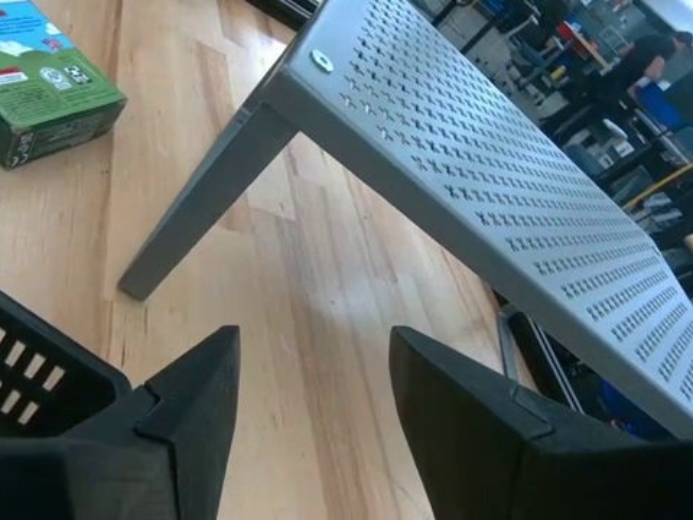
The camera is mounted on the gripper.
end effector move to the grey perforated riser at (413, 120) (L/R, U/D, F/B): 0.04 m to the right, 0.04 m up, 0.09 m forward
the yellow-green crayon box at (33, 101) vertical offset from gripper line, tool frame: 0.05 m up
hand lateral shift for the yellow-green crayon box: 0.13 m to the left
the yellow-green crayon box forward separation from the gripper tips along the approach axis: 0.13 m
